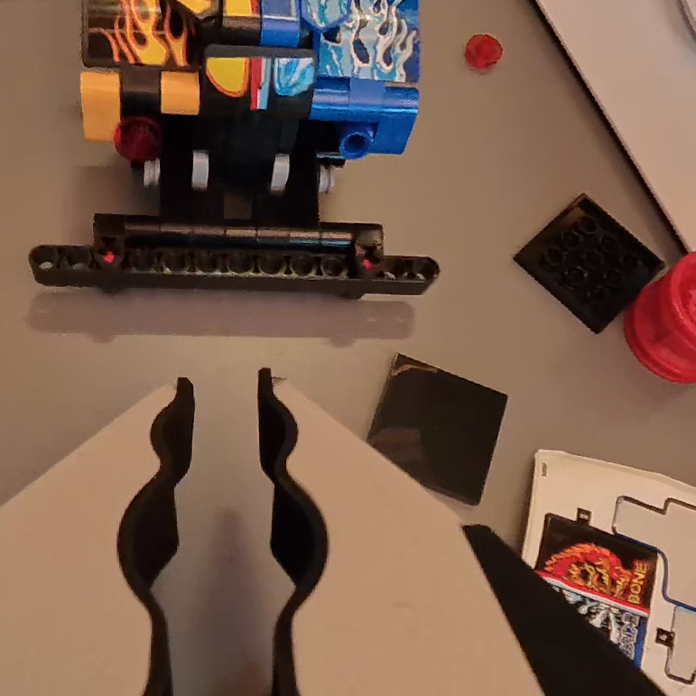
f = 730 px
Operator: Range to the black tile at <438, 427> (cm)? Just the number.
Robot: 19.7
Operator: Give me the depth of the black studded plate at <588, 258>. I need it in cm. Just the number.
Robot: 23.4
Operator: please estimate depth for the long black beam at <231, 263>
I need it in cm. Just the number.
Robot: 18.6
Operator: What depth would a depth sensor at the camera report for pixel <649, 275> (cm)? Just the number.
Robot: 23.4
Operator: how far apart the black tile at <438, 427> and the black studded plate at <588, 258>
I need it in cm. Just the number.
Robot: 7.4
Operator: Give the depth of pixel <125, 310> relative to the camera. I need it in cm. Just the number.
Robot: 19.0
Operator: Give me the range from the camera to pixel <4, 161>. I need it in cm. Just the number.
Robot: 20.0
